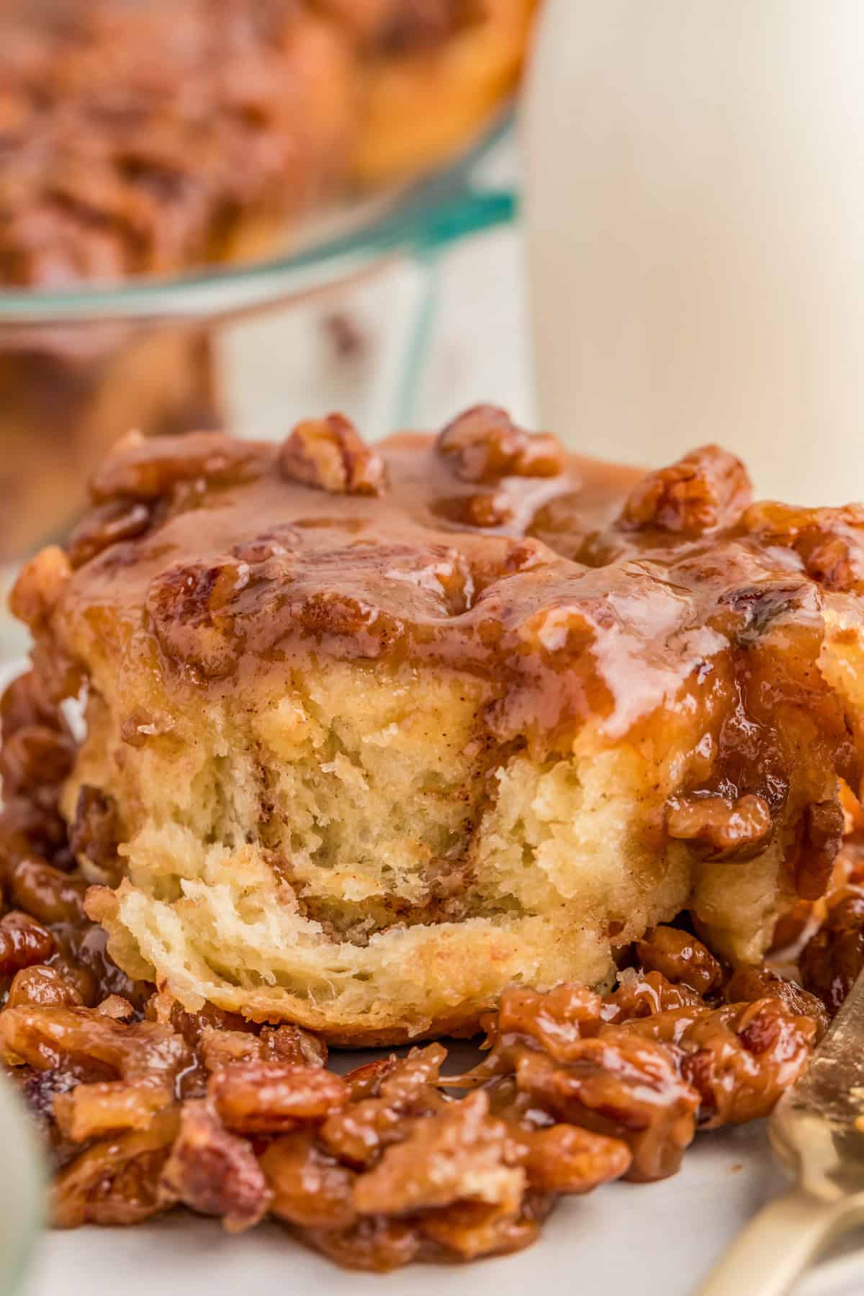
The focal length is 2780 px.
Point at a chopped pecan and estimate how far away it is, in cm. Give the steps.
Location: (618, 1095)
Edges: (526, 1049), (693, 1133)
Size in the image = √((693 − 526)² + (1133 − 1049)²) = 187 px
Physical size ≈ 1.8 cm
Depth = focal length × physical size / size in the image = 2780 × 1.8 / 187 = 26.8 cm
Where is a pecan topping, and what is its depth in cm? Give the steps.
Location: (173, 466)
Edges: (93, 477), (263, 453)
Size in the image = √((263 − 93)² + (477 − 453)²) = 172 px
Physical size ≈ 2.1 cm
Depth = focal length × physical size / size in the image = 2780 × 2.1 / 172 = 33.9 cm
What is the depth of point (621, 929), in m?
0.301
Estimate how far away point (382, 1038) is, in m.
0.298
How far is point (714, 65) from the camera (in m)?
0.412
